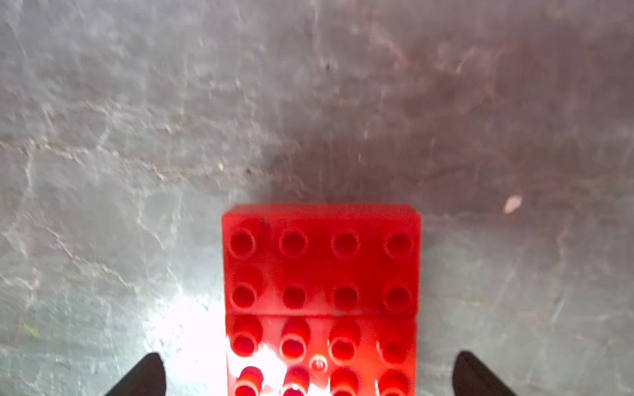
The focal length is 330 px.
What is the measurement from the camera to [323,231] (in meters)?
0.105

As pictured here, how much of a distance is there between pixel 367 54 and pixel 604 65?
0.304ft

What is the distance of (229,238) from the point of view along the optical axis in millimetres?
105

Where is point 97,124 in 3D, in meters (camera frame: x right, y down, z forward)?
(-0.096, -0.030, 0.142)

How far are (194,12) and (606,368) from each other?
0.226 metres

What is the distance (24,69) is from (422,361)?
0.696 ft

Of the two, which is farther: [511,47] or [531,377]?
[531,377]

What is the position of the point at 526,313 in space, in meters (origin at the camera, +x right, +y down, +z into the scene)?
(0.090, 0.046, 0.148)

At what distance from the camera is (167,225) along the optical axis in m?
0.148

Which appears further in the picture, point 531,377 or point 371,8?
point 531,377

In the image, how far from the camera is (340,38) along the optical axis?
0.439ft

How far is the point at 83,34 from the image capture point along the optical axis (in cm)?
13.7

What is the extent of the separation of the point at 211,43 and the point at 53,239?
0.110 m

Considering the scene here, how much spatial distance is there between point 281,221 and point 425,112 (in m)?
0.075

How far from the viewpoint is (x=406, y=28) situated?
132 mm

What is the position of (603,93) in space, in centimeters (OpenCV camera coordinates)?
(11.3, -3.9, 13.4)

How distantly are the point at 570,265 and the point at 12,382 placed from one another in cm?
26.3

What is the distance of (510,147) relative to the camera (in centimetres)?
13.8

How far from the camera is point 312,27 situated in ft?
0.438

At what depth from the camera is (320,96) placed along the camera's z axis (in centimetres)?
13.7
